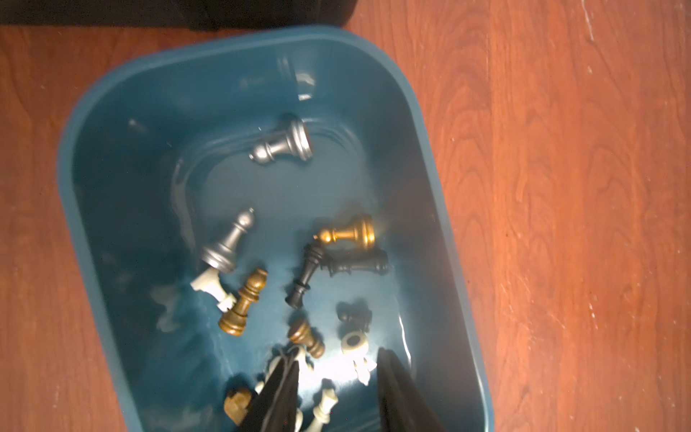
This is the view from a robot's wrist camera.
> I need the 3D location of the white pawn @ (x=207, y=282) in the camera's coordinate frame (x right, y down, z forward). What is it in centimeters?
-8.6, 3.8, 15.5
